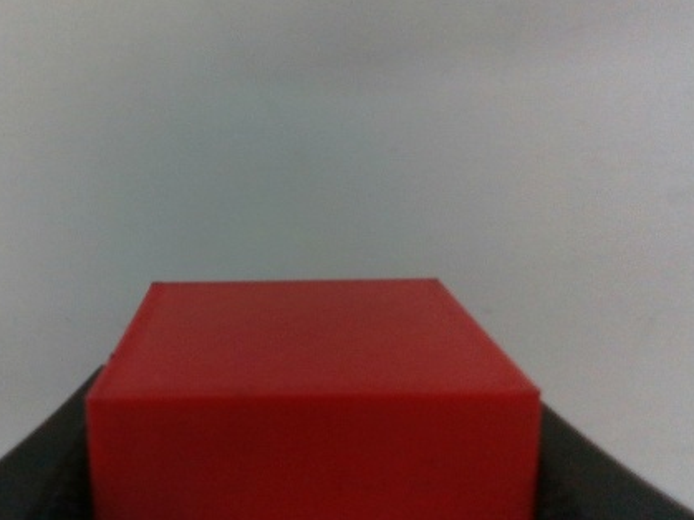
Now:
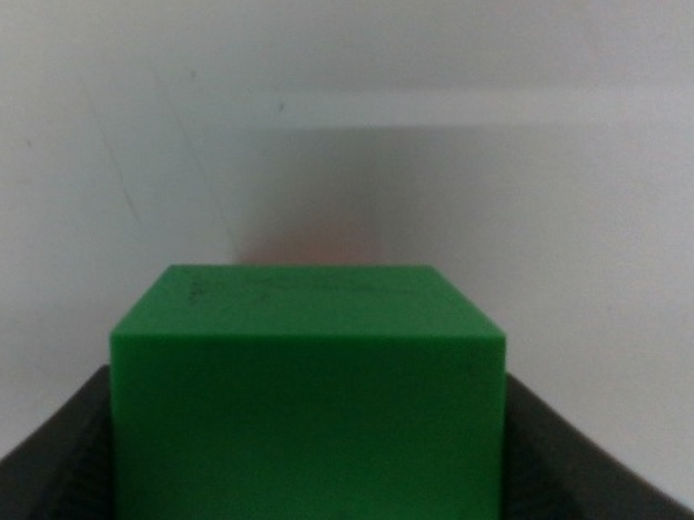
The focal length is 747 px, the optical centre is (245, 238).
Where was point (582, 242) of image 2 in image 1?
[249, 214]
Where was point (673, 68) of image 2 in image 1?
[318, 16]
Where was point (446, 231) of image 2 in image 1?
[111, 219]
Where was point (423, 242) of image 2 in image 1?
[90, 233]
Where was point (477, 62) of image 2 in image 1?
[114, 37]
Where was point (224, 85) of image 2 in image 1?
out of view
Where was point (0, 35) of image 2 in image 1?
out of view
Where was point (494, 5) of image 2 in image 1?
out of view
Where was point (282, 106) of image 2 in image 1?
out of view
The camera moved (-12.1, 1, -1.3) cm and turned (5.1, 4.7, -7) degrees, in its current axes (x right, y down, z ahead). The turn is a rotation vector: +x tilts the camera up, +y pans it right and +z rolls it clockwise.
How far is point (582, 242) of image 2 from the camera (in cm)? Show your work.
Match in image 1: (249, 214)
Lens distortion: small
With the camera's turn undone = (249, 214) rotated by (-5.1, -4.7, 7) degrees = (187, 277)
Disparity in x = 187 - 582 = -395 px
Pixels from centre = 187 - 245 = -58 px
Depth = (focal length * move right - pixels from centre * move ahead) / disparity = (747 * (-12.1) - (-58) * (-1.3)) / (-395) = (-9038.7 - 75.4) / (-395) = -9114.1 / (-395) = 23.1 cm
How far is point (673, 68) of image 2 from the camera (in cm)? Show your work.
Match in image 1: (318, 16)
Lens distortion: small
With the camera's turn undone = (318, 16) rotated by (-5.1, -4.7, 7) degrees = (277, 94)
Disparity in x = 277 - 673 = -396 px
Pixels from centre = 277 - 245 = 32 px
Depth = (focal length * move right - pixels from centre * move ahead) / disparity = (747 * (-12.1) - 32 * (-1.3)) / (-396) = (-9038.7 - (-41.6)) / (-396) = -8997.1 / (-396) = 22.7 cm
